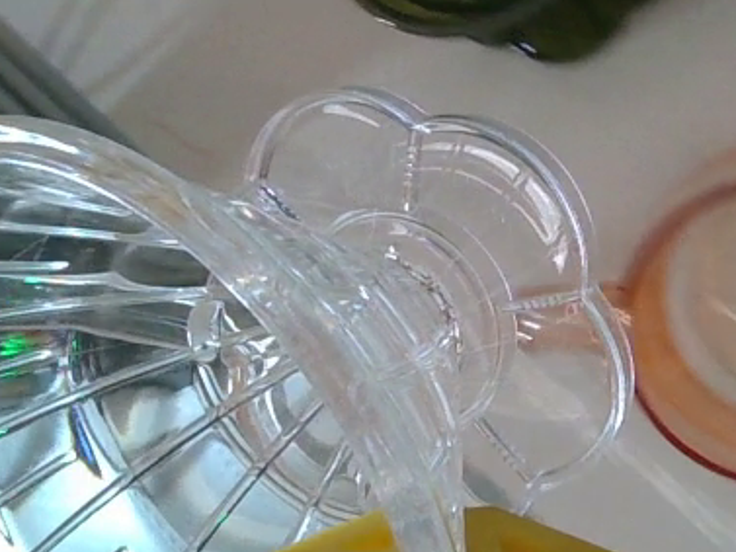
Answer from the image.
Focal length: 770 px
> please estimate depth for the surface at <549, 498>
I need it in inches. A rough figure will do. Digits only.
12
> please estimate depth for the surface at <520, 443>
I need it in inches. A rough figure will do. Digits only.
12
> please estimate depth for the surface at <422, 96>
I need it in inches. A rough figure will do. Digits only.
12
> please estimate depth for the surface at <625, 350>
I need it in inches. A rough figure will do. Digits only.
11
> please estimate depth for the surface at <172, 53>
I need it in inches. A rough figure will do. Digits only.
15
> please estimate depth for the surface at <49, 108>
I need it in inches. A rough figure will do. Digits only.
17
